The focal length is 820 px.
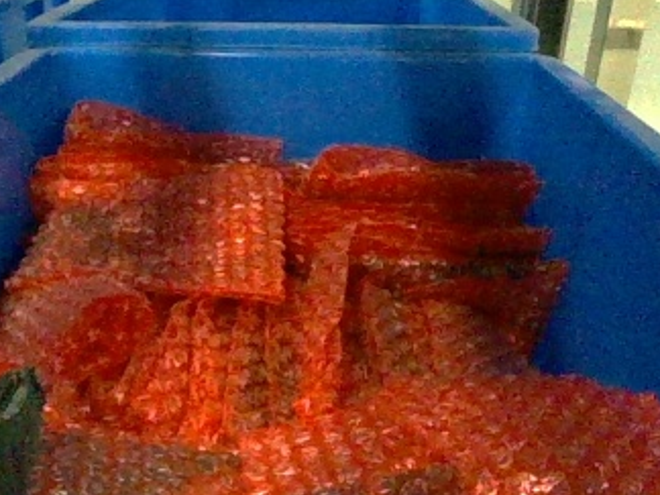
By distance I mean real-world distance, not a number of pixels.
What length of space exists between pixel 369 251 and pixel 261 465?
0.186m

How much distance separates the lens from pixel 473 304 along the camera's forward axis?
1.463 feet

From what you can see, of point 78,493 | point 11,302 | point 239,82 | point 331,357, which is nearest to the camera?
point 78,493

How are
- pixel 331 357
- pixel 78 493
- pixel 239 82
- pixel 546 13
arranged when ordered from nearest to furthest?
pixel 78 493
pixel 331 357
pixel 239 82
pixel 546 13

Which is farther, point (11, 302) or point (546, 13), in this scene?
point (546, 13)

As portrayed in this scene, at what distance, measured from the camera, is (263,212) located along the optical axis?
43.8 cm

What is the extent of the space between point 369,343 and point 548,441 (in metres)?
0.133

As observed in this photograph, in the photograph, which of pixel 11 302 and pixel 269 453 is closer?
pixel 269 453

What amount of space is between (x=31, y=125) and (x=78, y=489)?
293 millimetres

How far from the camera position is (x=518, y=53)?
540mm

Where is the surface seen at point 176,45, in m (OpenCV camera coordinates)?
(-0.102, -0.133, 0.530)

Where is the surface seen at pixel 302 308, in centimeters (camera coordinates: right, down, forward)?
(-1.4, 2.9, 39.4)

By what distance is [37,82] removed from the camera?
494 millimetres

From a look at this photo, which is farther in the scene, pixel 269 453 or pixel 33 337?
pixel 33 337

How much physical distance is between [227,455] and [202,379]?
0.049m

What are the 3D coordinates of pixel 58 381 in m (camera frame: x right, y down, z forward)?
(-0.105, 0.052, 0.313)

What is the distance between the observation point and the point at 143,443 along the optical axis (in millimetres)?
277

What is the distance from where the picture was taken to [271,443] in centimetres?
28.9

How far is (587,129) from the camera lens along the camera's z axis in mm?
429

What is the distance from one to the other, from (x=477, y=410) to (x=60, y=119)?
1.176 ft

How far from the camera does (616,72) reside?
0.806 meters

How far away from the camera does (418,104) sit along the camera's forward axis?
0.543 meters

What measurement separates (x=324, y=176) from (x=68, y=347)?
184mm
